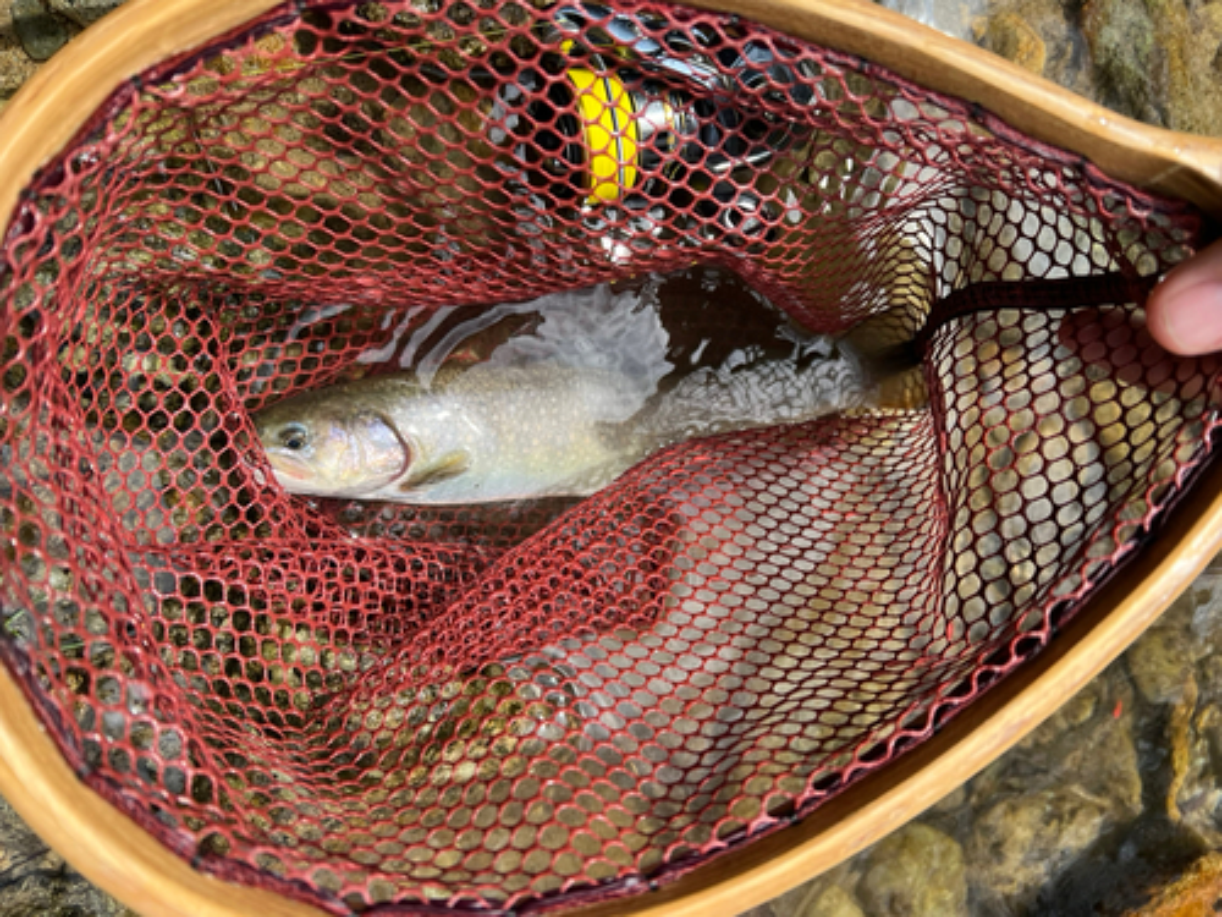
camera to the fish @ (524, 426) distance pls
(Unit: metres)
0.364 m

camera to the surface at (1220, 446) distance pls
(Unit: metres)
0.231 m

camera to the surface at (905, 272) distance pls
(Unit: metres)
0.318 m

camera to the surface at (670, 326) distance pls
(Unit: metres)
0.373 m

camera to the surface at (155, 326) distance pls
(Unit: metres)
0.293 m

